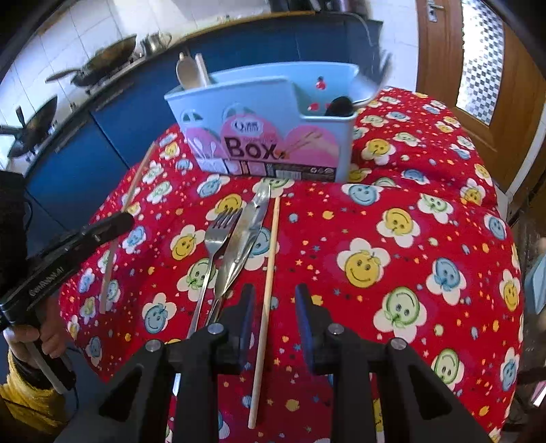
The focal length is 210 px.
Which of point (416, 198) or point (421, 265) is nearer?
point (421, 265)

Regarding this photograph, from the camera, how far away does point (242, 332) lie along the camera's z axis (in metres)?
0.081

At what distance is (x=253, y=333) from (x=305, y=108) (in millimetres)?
218

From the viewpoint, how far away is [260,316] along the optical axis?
0.140 metres

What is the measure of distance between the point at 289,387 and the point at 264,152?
19.6 cm

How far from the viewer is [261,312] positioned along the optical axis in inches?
5.55

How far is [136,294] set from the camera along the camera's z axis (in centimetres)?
17.2

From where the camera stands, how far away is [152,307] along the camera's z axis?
16.1 cm

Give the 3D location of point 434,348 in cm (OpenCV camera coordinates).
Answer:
(10.9, 7.6, 9.5)

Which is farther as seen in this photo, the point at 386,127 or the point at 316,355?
the point at 386,127

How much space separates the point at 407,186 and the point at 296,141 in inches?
5.06

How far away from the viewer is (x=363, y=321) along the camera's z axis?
0.122 metres

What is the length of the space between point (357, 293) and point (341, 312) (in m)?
0.018

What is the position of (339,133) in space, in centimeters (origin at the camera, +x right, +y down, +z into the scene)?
(5.4, -8.5, 15.3)

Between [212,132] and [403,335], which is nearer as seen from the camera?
[403,335]

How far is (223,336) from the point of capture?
2.92 inches

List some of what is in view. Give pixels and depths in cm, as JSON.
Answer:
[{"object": "desk", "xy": [392, 218], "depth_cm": 15.8}, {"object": "pale blue plastic utensil box", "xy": [269, 125], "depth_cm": 16.2}, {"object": "steel fork", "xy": [213, 252], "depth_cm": 16.8}, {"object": "wooden chopstick", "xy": [268, 289], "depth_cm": 14.7}, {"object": "white spoon", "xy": [188, 73], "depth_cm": 17.4}, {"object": "steel knife", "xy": [244, 234], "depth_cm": 17.4}]

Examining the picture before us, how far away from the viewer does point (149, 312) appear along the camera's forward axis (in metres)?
0.159
